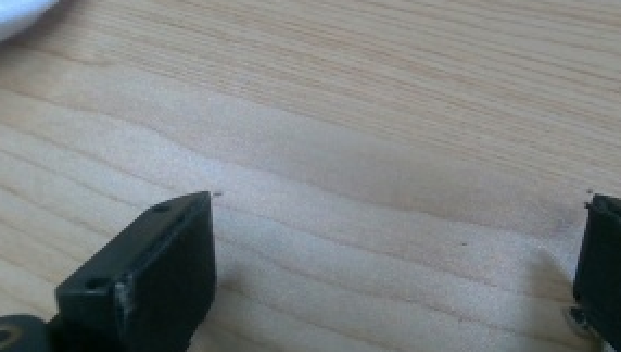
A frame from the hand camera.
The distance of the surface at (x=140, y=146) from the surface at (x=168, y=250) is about 5.9 centimetres.
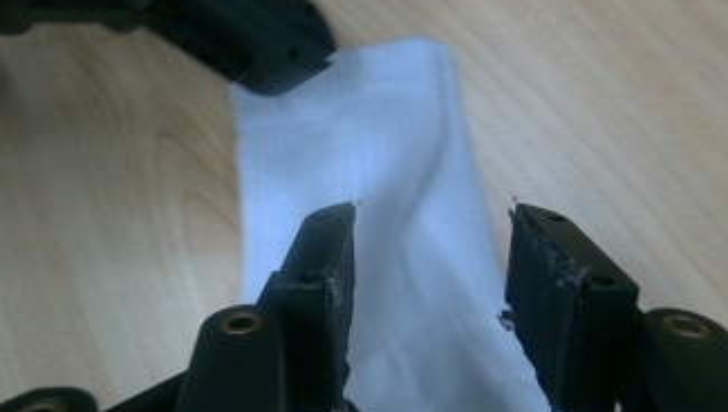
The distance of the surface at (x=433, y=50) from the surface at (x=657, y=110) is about 8.0 centimetres.
